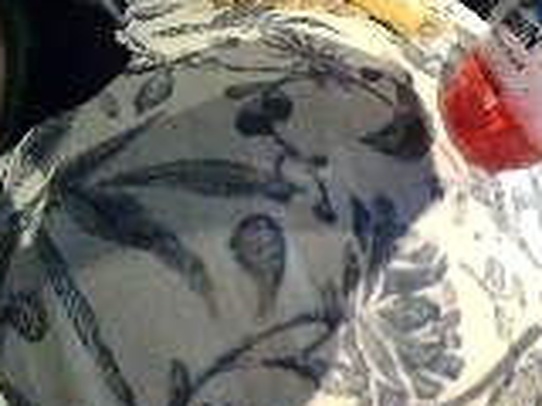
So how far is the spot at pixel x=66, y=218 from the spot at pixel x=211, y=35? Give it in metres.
about 0.14 metres
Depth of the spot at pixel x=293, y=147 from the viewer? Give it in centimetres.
about 13 centimetres
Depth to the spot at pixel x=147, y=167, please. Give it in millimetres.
about 112 millimetres
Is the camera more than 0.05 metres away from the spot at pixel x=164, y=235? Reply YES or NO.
YES
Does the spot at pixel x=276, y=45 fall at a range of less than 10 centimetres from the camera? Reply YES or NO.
NO
